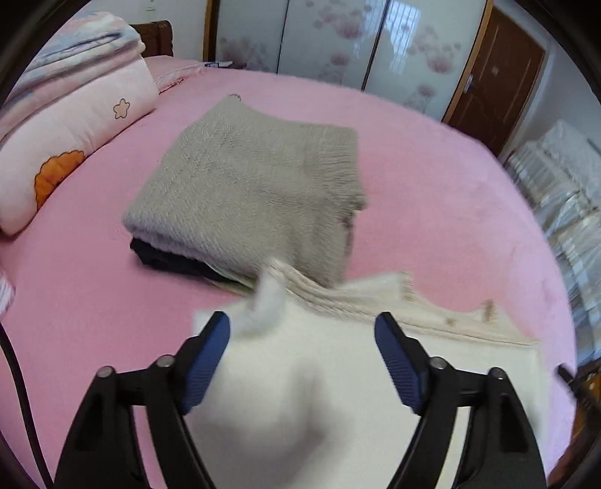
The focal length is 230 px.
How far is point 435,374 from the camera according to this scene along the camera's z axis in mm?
62

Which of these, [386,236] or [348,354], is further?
[386,236]

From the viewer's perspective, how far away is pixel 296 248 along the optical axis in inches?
7.65

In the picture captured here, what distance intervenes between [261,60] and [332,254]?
193.9cm

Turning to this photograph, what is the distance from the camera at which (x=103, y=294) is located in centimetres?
19.5

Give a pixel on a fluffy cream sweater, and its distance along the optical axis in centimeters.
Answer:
[337,375], 18.5 centimeters

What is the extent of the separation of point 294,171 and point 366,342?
187mm

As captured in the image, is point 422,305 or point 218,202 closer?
point 218,202

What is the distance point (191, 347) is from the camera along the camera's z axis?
0.08 metres

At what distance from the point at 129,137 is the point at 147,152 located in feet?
0.44

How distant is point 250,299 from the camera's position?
20.2 centimetres

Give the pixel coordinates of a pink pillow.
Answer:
[71,138]

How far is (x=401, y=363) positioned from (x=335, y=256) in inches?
5.32

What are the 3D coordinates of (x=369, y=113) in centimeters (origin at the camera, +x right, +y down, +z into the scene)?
(24.7, -50.3, 68.7)

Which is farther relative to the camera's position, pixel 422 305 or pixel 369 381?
pixel 422 305

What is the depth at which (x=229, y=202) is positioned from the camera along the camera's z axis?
200 millimetres

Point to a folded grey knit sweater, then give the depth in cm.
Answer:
(255, 192), 21.3 cm

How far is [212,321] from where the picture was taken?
0.10 m

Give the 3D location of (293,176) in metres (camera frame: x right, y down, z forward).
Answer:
(-0.006, -0.080, 0.229)

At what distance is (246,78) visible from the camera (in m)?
0.81
